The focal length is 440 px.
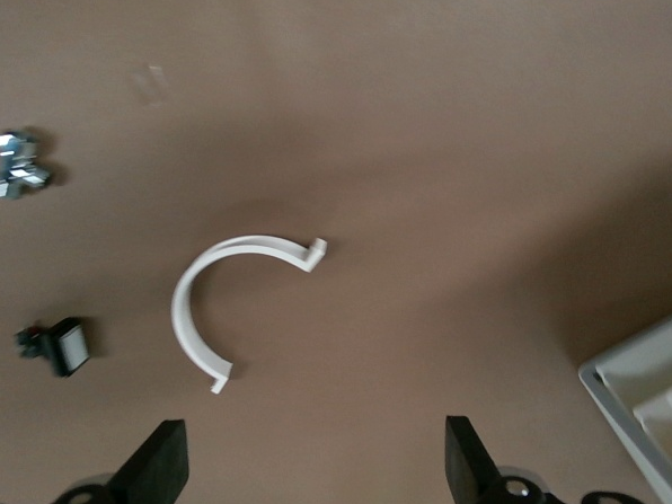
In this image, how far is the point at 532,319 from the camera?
44.2 cm

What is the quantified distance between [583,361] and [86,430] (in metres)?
0.560

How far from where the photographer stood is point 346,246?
409 millimetres

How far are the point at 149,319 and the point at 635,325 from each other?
50.0 centimetres

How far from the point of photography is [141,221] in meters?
0.398

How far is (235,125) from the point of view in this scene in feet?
1.199

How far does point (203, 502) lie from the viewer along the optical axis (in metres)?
0.543

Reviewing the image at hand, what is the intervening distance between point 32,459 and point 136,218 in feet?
1.131

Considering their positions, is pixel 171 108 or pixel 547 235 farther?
pixel 547 235

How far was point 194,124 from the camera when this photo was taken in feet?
1.197

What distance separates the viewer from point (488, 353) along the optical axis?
1.503ft

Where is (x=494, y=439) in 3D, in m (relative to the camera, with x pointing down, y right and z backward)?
(0.222, 0.188, -0.506)

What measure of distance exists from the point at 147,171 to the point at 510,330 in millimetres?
381

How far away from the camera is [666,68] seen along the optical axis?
34.9 cm

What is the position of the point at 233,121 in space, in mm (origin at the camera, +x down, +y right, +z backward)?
(-108, -84, -364)

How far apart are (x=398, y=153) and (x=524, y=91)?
0.114m

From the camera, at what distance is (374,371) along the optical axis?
0.466m

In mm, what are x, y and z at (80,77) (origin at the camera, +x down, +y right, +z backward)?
(-138, -202, -350)

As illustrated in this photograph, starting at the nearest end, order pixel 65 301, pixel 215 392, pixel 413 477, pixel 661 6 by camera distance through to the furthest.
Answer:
pixel 661 6
pixel 65 301
pixel 215 392
pixel 413 477

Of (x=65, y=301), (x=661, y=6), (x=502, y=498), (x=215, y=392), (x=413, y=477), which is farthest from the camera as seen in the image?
(x=413, y=477)

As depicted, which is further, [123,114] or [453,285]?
[453,285]

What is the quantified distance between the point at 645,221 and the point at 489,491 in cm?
40.0
